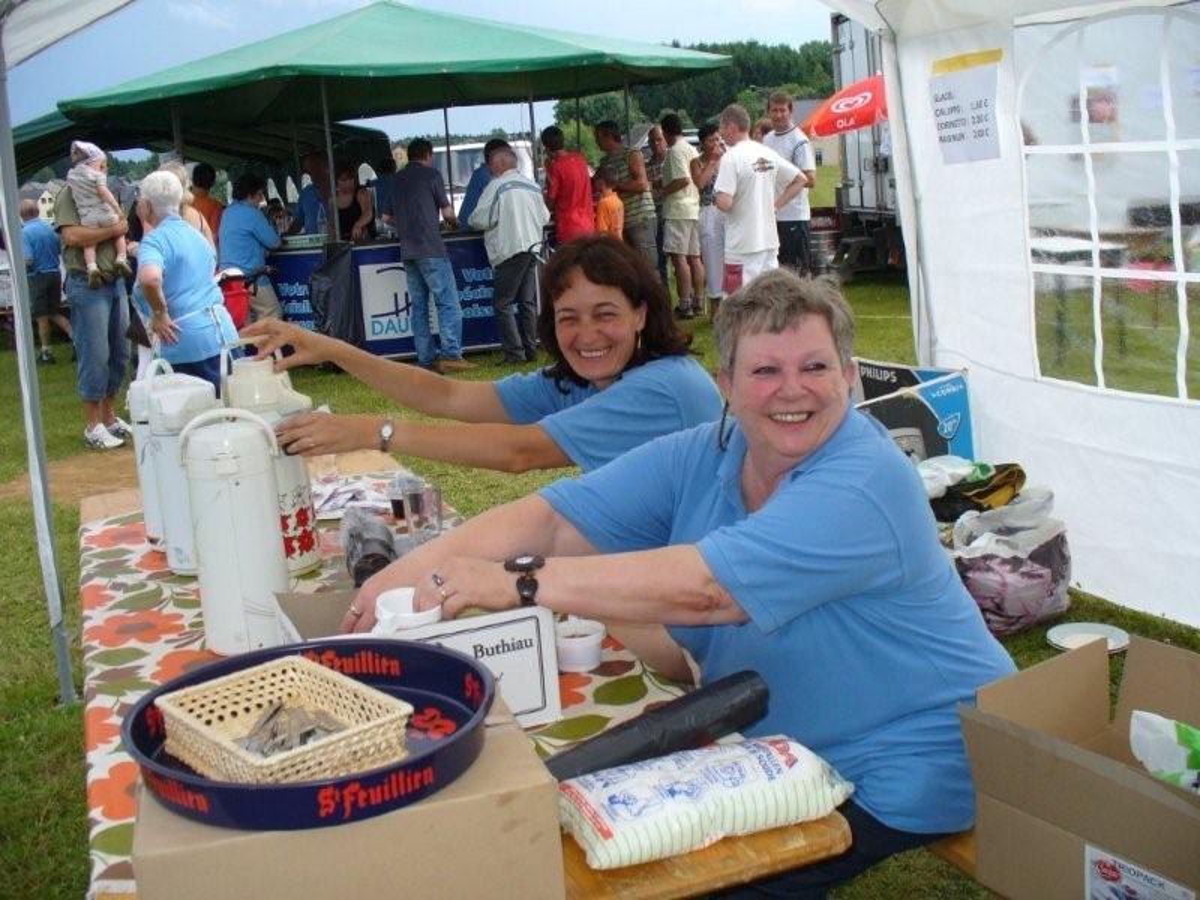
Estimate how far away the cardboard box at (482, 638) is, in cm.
170.1
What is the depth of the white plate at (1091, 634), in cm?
388.3
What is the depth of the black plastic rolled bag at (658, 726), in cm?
156.4
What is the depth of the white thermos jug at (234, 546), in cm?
201.0
